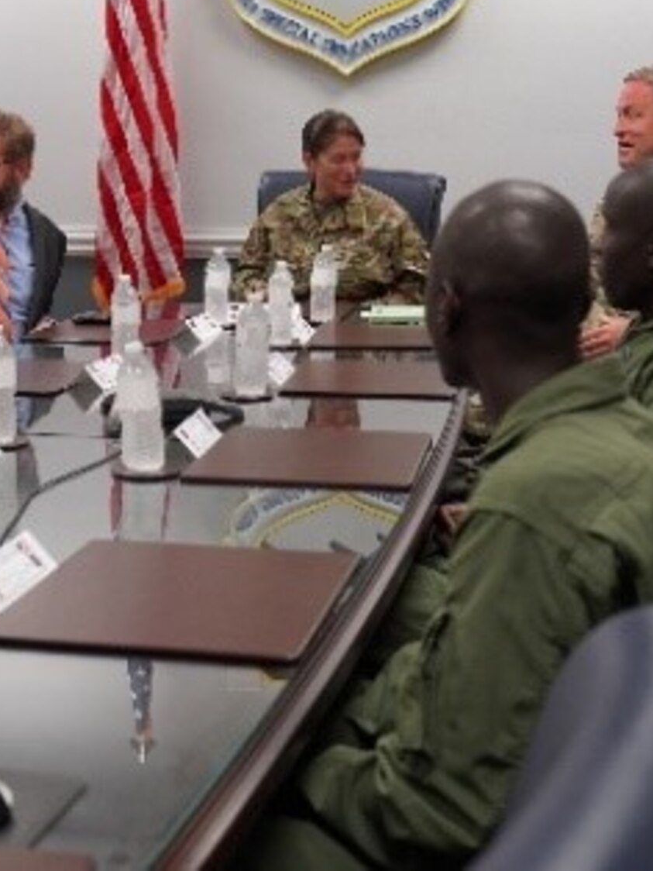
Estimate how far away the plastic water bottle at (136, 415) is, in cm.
226.8
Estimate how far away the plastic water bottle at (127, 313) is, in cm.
339.9
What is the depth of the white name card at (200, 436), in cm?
241.2
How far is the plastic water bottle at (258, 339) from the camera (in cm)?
285.5
